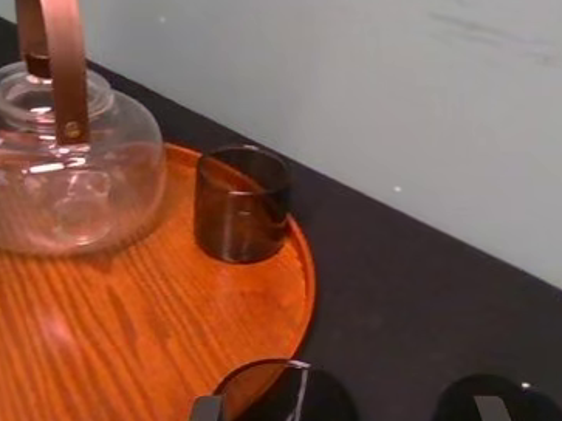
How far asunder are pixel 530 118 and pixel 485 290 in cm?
12.9

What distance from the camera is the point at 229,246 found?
0.419 m

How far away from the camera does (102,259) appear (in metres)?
0.416

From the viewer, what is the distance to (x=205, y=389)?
1.079 ft

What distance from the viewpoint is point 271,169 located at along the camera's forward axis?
1.450ft

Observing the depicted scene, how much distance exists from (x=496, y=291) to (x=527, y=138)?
0.377 feet

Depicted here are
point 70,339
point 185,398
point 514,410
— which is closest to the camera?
point 514,410

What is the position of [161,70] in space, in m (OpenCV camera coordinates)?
(-0.125, -0.149, 0.665)

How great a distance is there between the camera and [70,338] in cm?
35.3

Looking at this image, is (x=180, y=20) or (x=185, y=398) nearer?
(x=185, y=398)

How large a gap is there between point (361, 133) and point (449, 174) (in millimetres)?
87

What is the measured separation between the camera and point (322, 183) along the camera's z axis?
0.543 meters

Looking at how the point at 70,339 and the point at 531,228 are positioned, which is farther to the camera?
the point at 531,228

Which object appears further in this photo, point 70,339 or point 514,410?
point 70,339

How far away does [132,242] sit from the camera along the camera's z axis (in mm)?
434

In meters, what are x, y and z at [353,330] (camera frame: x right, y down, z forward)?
(0.047, 0.077, 0.384)

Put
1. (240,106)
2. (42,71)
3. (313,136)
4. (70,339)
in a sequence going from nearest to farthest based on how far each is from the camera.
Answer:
(70,339)
(42,71)
(313,136)
(240,106)

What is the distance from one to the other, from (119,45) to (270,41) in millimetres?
220

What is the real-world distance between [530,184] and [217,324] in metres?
0.254

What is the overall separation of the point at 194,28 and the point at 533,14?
0.332 m

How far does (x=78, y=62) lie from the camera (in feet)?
1.132

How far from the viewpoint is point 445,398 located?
0.268 meters

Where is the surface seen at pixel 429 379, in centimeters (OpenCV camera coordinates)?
(8.9, 10.1, 35.4)
